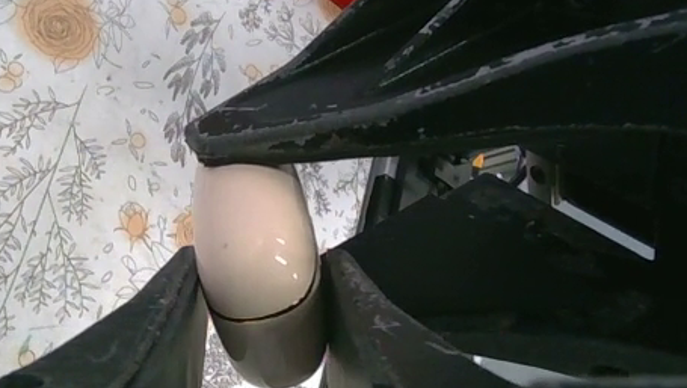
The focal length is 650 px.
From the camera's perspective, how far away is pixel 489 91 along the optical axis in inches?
4.26

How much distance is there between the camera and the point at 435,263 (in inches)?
6.26

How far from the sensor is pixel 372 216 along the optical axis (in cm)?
47.3

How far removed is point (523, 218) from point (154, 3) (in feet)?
0.982

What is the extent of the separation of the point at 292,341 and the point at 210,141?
41 mm

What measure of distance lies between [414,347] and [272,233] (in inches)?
1.46

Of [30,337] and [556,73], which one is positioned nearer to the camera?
[556,73]

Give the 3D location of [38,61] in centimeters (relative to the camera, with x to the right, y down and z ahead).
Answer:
(-16.5, -7.2, 33.3)

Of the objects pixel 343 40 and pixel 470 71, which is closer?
pixel 470 71

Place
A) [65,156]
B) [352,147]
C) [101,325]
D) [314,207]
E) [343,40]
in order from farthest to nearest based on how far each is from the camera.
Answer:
[314,207]
[65,156]
[343,40]
[352,147]
[101,325]

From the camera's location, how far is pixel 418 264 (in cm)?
15.9

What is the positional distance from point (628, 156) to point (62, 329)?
0.907 ft

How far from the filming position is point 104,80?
0.357 metres

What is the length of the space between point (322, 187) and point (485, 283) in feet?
0.994

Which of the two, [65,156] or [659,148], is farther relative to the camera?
[65,156]

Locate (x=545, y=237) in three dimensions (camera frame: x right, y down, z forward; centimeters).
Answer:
(4.8, 1.0, 16.1)

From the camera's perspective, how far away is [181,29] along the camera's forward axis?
15.67 inches

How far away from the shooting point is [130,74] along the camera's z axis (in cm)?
36.9

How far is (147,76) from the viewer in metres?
0.375

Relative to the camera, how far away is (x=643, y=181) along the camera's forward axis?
0.145 meters

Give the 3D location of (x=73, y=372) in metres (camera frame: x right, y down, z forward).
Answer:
(-0.032, 0.021, 0.074)

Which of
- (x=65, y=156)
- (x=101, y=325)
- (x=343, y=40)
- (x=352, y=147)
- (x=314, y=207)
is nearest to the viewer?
(x=101, y=325)

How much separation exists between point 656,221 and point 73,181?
0.927 feet
